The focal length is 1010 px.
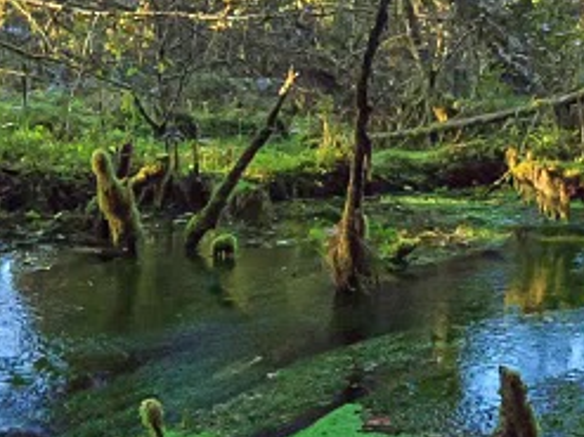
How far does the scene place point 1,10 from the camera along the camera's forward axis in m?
11.4

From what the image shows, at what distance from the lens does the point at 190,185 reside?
15.3 m

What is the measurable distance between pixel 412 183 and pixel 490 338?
31.0ft

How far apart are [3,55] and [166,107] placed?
12.5 feet

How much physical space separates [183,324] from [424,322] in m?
2.08

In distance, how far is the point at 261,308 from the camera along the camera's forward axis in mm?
9293

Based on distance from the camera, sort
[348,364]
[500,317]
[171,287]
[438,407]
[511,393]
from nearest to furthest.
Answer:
[511,393], [438,407], [348,364], [500,317], [171,287]

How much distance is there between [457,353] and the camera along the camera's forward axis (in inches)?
297

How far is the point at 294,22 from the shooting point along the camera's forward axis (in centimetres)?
1767

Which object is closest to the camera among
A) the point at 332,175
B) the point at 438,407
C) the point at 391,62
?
the point at 438,407

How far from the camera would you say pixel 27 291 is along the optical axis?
1001 cm

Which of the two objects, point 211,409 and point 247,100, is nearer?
point 211,409

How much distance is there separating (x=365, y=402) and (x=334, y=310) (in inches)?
107

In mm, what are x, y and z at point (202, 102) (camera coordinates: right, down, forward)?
(-1736, -2252, 19930)

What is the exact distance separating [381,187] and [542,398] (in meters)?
10.8

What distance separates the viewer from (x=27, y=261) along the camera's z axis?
1158 cm

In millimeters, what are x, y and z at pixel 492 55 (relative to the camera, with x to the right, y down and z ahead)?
(3658, -2956, 18227)

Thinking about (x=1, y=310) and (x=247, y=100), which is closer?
(x=1, y=310)

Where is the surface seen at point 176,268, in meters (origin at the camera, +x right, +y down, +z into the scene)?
(-1.28, 0.56, 11.32)

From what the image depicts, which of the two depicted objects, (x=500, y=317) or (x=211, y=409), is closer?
(x=211, y=409)

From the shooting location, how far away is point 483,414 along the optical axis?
6.02 meters

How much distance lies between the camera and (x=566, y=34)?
1686 centimetres

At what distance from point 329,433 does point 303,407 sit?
559 mm
